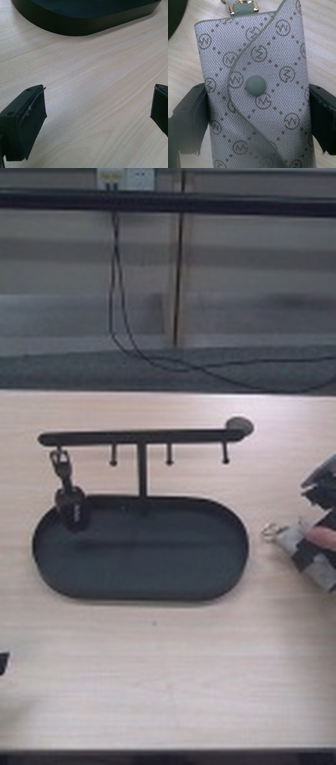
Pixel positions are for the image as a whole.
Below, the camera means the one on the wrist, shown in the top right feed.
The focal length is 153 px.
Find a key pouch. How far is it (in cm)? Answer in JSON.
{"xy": [255, 87], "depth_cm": 7.3}
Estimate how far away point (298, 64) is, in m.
0.075
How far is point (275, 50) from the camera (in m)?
0.073
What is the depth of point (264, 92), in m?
0.074
